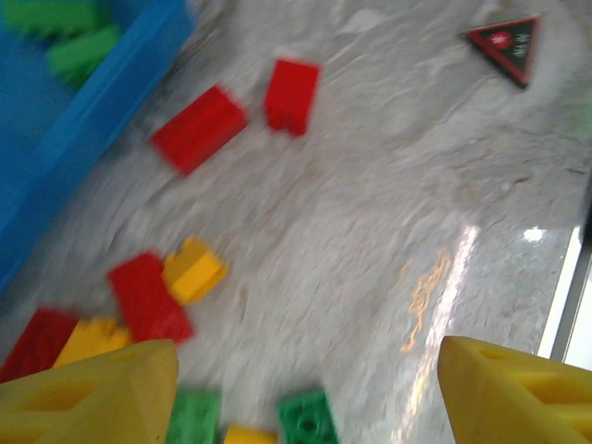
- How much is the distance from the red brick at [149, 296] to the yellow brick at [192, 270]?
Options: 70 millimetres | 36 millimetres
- 36 millimetres
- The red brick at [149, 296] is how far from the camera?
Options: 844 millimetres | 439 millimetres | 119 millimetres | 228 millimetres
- 228 millimetres
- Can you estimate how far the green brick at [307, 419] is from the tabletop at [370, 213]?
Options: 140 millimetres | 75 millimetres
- 140 millimetres
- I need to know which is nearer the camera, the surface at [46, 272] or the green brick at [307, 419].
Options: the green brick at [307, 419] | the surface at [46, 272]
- the green brick at [307, 419]
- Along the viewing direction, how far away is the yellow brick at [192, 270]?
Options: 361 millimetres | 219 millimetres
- 219 millimetres
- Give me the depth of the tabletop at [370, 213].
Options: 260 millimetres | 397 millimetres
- 260 millimetres
